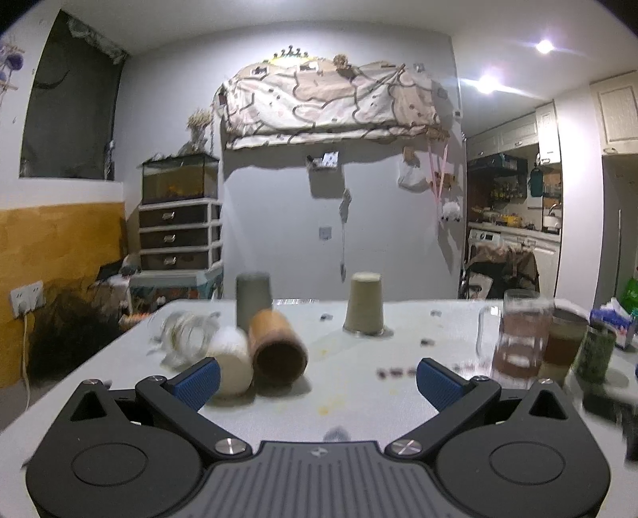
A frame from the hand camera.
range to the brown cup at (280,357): 41.4 centimetres.
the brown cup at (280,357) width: 6.7 centimetres.
